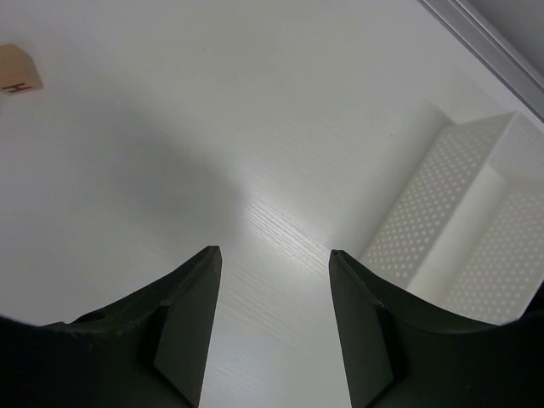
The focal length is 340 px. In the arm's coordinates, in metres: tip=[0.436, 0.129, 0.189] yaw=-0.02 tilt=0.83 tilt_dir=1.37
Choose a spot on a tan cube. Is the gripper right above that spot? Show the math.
Tan cube: pixel (19, 76)
Spot straight below the gripper: (235, 221)
Error right in the picture ≈ -0.184 m
Error up in the picture ≈ 0.128 m
Picture right, in the arm's axes = (cos(yaw), sin(yaw)) = (cos(-0.02), sin(-0.02)) = (1.000, -0.020)
Picture up, in the arm's axes = (-sin(yaw), cos(yaw)) = (0.020, 1.000)
Move = error right * picture right + error up * picture up = -0.184 * (1.000, -0.020) + 0.128 * (0.020, 1.000) = (-0.181, 0.132) m
Goal = tip + move = (0.436, 0.129) + (-0.181, 0.132) = (0.255, 0.261) m
Length of the move = sqrt((-0.181)^2 + 0.132^2) = 0.224 m
Lined up (within 0.02 m)? 0.224 >= 0.02, so no
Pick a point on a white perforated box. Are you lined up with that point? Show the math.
White perforated box: pixel (457, 241)
Spot straight below the gripper: (235, 221)
Error right in the picture ≈ 0.270 m
Error up in the picture ≈ -0.031 m
Picture right, in the arm's axes = (cos(yaw), sin(yaw)) = (cos(-0.02), sin(-0.02)) = (1.000, -0.020)
Picture up, in the arm's axes = (-sin(yaw), cos(yaw)) = (0.020, 1.000)
Move = error right * picture right + error up * picture up = 0.270 * (1.000, -0.020) + (-0.031) * (0.020, 1.000) = (0.269, -0.036) m
Goal = tip + move = (0.436, 0.129) + (0.269, -0.036) = (0.705, 0.093) m
Length of the move = sqrt(0.269^2 + (-0.036)^2) = 0.271 m
Lined up (within 0.02 m)? 0.271 >= 0.02, so no
